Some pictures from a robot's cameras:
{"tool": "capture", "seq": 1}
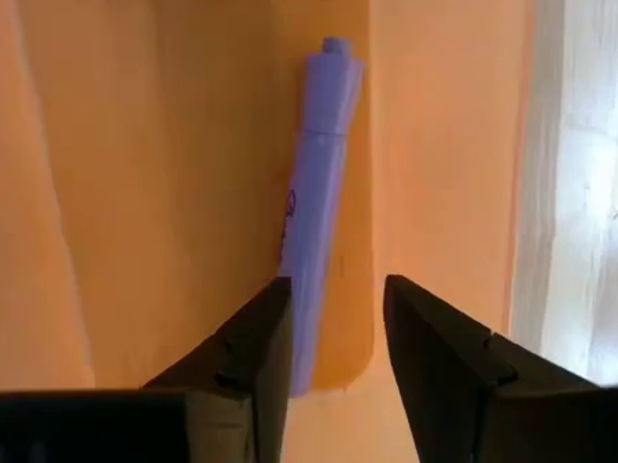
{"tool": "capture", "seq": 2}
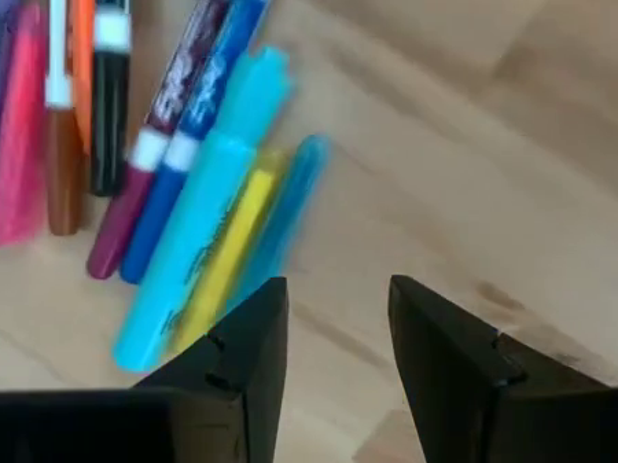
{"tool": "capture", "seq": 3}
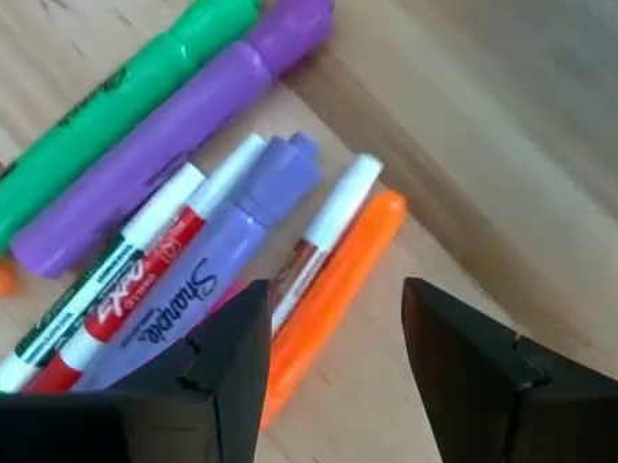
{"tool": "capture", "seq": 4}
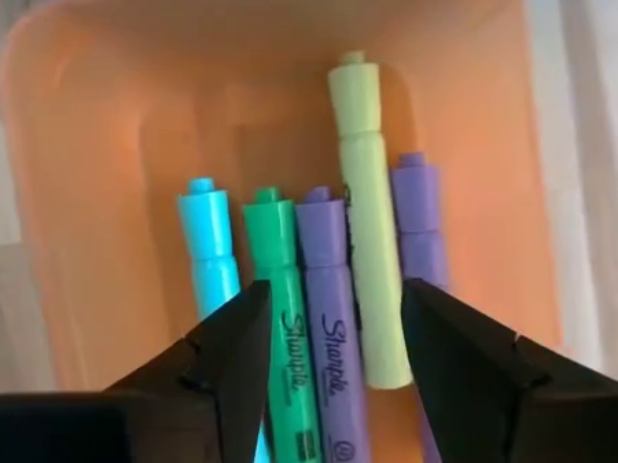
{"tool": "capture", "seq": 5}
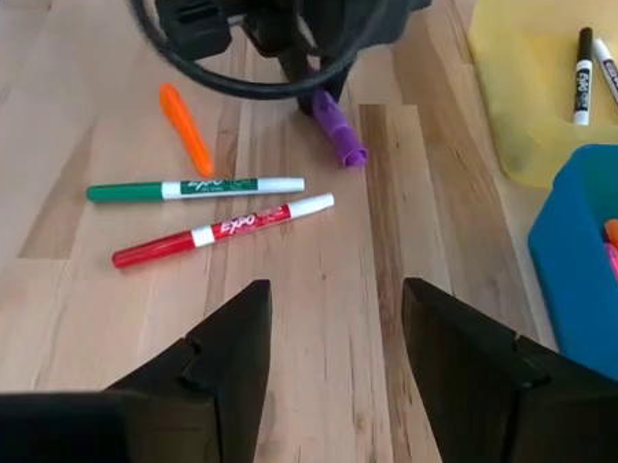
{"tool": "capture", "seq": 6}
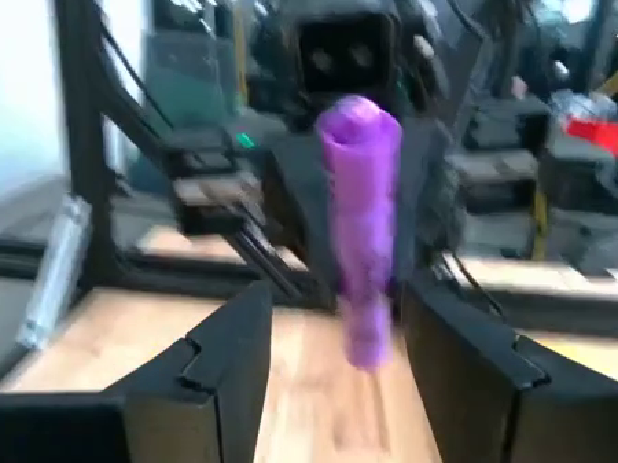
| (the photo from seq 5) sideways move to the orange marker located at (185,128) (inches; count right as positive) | -3.6 |
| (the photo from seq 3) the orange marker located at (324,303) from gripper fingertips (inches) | 1.0 |
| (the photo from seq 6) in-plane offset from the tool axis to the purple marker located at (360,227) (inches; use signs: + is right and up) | (0.3, 0.3) |
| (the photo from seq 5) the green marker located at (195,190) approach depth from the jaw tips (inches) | 6.9 |
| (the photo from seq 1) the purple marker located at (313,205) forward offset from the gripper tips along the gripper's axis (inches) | 1.5 |
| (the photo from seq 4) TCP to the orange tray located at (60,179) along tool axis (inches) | 2.9 |
